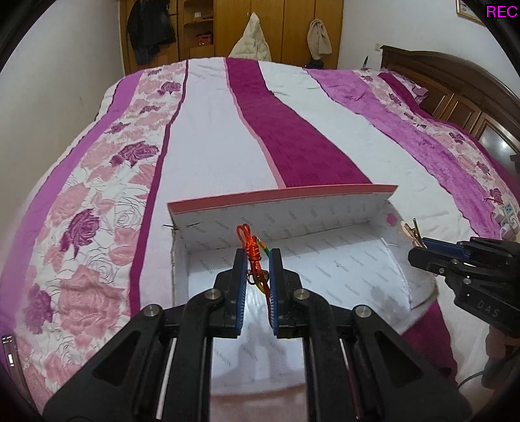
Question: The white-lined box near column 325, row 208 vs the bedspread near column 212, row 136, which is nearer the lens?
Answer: the white-lined box

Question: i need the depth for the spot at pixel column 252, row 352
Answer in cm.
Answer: 15.1 centimeters

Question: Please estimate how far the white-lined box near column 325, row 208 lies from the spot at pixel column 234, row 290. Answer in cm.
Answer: 16.8 centimeters

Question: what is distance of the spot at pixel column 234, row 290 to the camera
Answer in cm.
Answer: 8.2 centimeters

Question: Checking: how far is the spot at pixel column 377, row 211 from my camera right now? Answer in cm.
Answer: 25.0 centimeters

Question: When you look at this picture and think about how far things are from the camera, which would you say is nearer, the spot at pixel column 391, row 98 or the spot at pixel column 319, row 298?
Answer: the spot at pixel column 319, row 298

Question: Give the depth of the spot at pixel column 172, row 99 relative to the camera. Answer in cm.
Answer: 64.7 centimeters

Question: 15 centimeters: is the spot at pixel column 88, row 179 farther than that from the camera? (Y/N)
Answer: Y

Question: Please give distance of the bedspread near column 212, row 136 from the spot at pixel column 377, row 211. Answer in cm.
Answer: 36.5 centimeters

